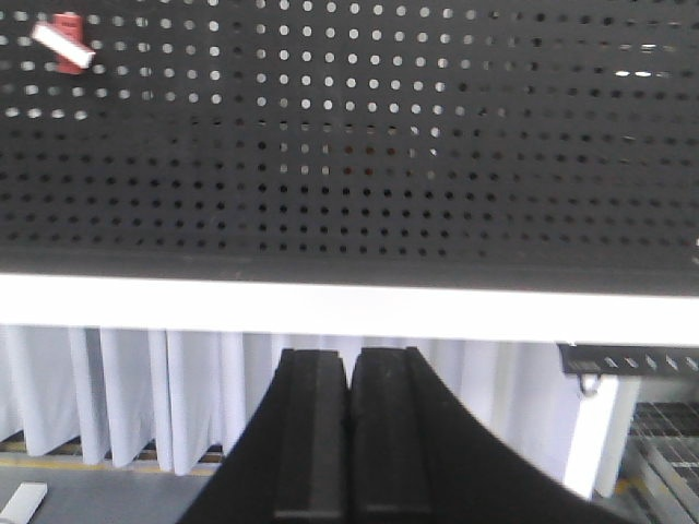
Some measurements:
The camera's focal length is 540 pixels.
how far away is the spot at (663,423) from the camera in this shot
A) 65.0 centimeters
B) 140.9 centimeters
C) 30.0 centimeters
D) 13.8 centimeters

B) 140.9 centimeters

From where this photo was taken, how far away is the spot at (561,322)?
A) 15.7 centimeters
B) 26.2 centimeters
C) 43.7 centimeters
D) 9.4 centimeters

C) 43.7 centimeters

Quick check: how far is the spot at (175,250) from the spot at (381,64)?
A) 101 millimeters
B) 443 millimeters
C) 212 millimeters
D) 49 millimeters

C) 212 millimeters

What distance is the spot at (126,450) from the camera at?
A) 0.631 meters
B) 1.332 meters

B) 1.332 meters

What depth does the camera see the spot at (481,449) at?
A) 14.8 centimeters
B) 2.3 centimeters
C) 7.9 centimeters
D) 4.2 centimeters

C) 7.9 centimeters

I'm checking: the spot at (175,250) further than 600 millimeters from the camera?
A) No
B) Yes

A) No

